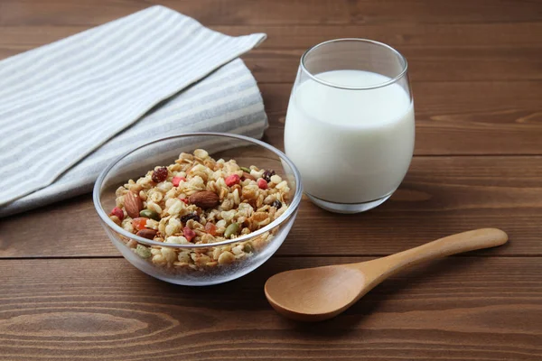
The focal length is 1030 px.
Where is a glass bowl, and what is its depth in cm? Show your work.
Pixel: (165, 158)
Edge pixels: (97, 210), (299, 201)
Size in pixels = sqrt((299 - 97)^2 + (210 - 201)^2) = 202 px
Real size ≈ 12.7 cm
Depth = focal length * real size / size in pixels = 1030 * 12.7 / 202 = 64.8 cm
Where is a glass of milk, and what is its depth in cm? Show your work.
Pixel: (351, 124)
Edge pixels: (348, 212), (353, 39)
Size in pixels = sqrt((353 - 348)^2 + (212 - 39)^2) = 173 px
Real size ≈ 11.0 cm
Depth = focal length * real size / size in pixels = 1030 * 11.0 / 173 = 65.5 cm
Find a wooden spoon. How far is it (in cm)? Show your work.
Pixel: (360, 277)
Edge pixels: (272, 304), (503, 232)
Size in pixels = sqrt((503 - 272)^2 + (304 - 232)^2) = 242 px
Real size ≈ 14.4 cm
Depth = focal length * real size / size in pixels = 1030 * 14.4 / 242 = 61.3 cm
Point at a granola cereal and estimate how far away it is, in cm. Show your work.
Pixel: (200, 210)
Edge pixels: (113, 219), (288, 199)
Size in pixels = sqrt((288 - 113)^2 + (219 - 199)^2) = 176 px
Real size ≈ 10.8 cm
Depth = focal length * real size / size in pixels = 1030 * 10.8 / 176 = 63.2 cm
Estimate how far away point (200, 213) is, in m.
0.627
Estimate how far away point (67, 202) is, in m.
0.700
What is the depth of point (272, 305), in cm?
60.0
